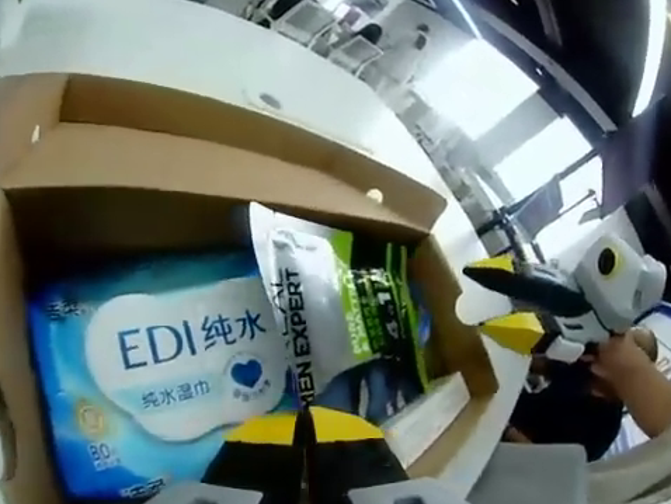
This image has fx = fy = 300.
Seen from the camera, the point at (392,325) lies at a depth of 7.4 in.
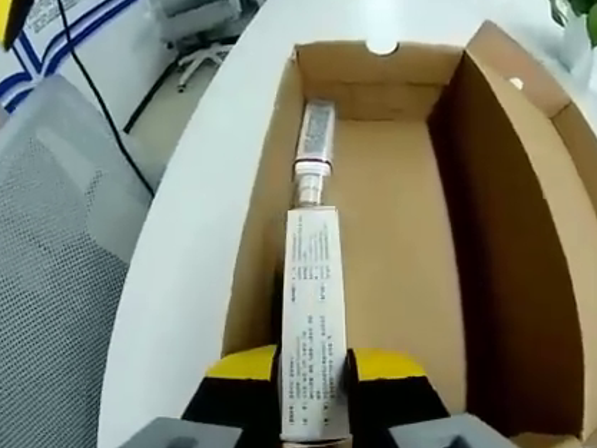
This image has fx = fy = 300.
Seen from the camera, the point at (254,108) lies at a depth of 12.9 in.
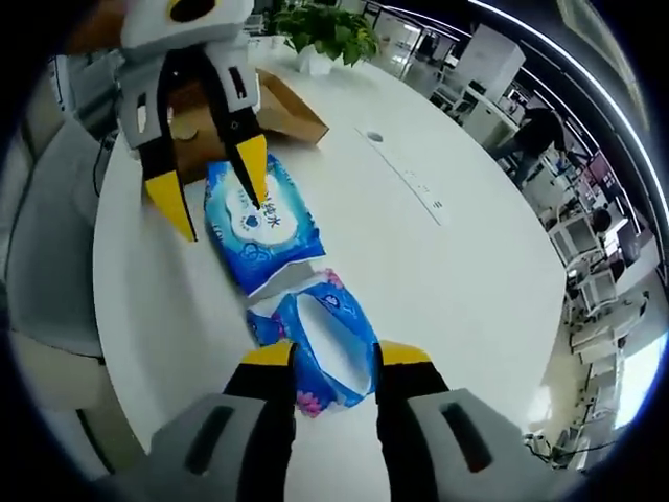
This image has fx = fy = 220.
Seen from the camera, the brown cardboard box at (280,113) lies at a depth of 10.4 in.
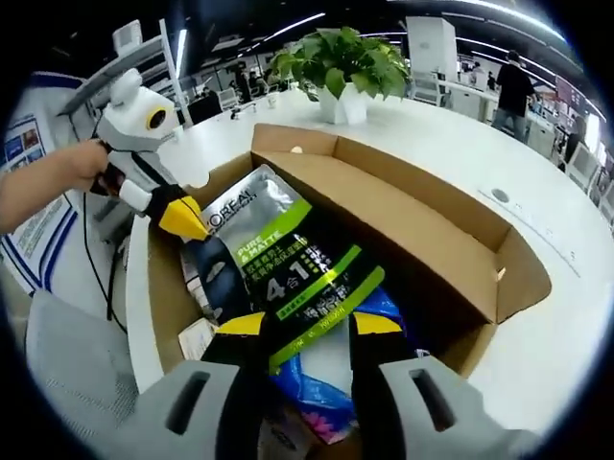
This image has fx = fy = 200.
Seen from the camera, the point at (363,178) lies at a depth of 9.7 in.
